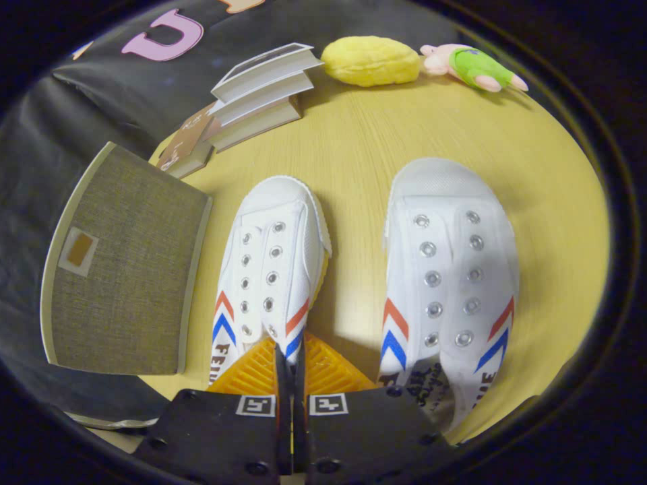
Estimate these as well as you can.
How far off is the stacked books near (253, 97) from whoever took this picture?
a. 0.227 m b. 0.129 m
a
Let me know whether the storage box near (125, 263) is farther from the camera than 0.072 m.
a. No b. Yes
b
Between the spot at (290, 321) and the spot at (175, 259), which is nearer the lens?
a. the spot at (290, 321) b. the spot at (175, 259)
a
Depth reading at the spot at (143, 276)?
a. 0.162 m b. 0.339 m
a
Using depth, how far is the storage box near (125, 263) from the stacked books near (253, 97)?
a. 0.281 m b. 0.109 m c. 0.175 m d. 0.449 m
a
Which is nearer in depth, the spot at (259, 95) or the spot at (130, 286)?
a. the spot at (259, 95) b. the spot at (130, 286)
b
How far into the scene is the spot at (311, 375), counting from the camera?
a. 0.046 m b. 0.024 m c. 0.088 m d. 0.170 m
c
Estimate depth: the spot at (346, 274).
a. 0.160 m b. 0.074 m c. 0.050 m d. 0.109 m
a
